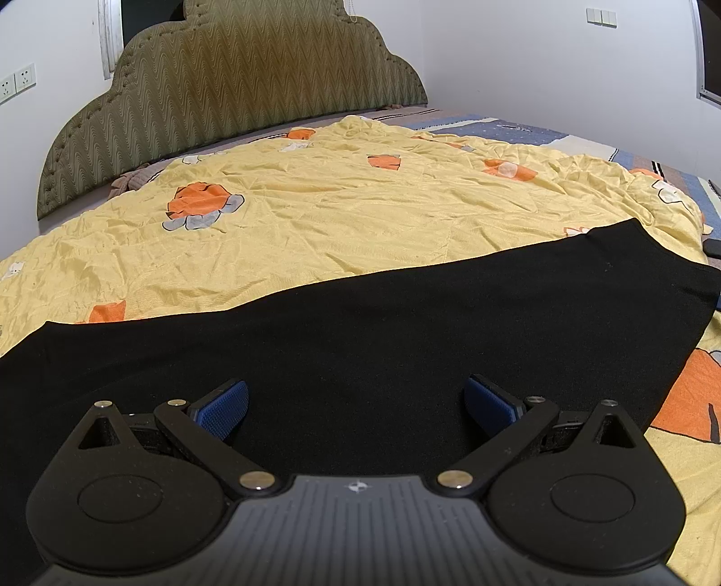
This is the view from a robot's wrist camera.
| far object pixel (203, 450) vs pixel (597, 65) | Pixel (597, 65) |
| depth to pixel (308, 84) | 133 cm |
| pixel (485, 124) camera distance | 118 cm |
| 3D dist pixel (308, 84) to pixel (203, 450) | 165 cm |
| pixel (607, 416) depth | 7 cm |
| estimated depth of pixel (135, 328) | 18 cm |
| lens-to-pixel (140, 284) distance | 24 cm |
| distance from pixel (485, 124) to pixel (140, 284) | 137 cm |
